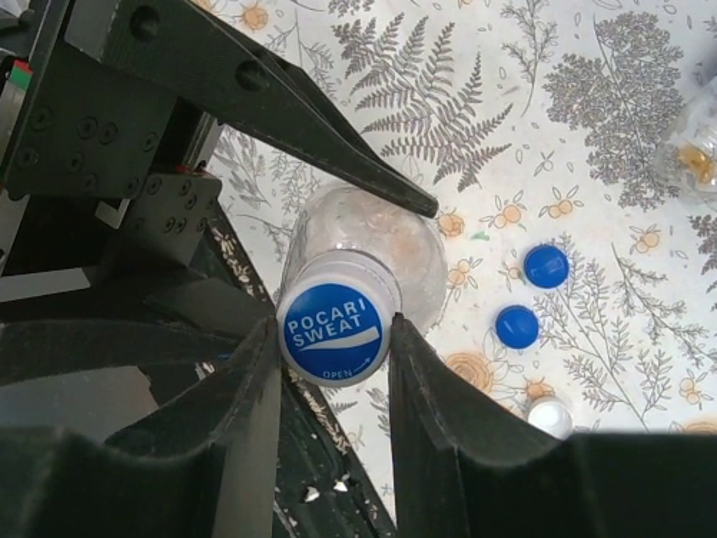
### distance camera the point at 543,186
40.1 cm

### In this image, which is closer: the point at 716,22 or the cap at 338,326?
the cap at 338,326

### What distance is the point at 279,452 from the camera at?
10.9 cm

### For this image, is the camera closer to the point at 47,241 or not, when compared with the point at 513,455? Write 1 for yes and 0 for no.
0

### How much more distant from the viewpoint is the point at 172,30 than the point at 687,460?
9.5 cm

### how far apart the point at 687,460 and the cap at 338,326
10.7 cm

